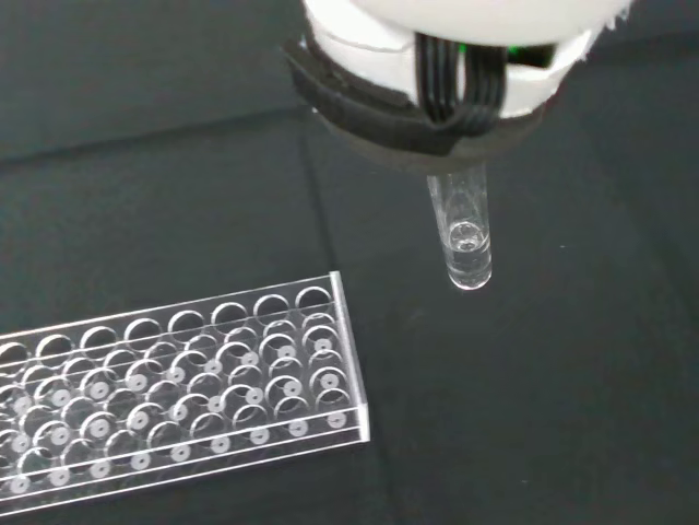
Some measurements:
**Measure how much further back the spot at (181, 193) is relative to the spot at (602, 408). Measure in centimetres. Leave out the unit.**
9.1

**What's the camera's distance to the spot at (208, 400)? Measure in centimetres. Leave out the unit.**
42.6

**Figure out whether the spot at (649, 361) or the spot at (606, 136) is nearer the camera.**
spot at (649, 361)

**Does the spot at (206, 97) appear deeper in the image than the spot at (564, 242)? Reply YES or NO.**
YES

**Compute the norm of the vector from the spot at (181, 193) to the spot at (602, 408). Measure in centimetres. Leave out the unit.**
33.2

